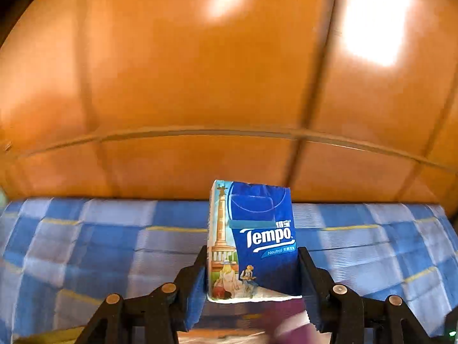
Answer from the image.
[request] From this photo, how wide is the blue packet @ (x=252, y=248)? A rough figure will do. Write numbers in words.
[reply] Five centimetres.
